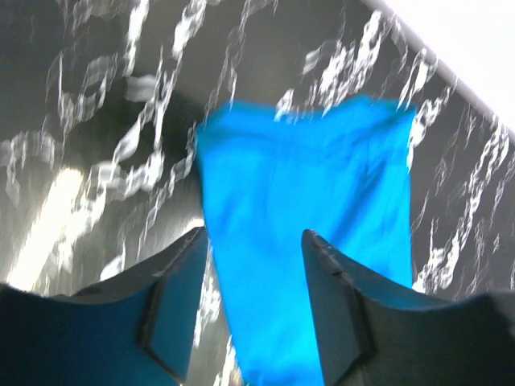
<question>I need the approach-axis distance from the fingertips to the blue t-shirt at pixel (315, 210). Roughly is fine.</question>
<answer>~11 cm</answer>
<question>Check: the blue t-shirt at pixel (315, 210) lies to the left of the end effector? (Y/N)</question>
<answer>N</answer>
